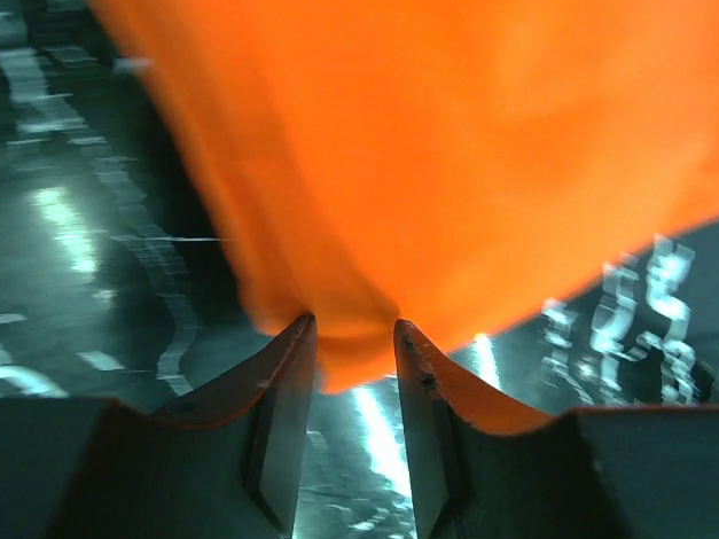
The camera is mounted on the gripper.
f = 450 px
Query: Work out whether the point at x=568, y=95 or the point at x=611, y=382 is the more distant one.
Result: point at x=611, y=382
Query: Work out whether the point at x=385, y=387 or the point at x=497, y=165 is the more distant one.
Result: point at x=385, y=387
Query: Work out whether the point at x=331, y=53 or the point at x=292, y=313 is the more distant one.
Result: point at x=292, y=313
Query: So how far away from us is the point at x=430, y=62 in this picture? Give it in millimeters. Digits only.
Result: 136
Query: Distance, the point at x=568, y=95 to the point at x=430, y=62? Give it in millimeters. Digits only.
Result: 57
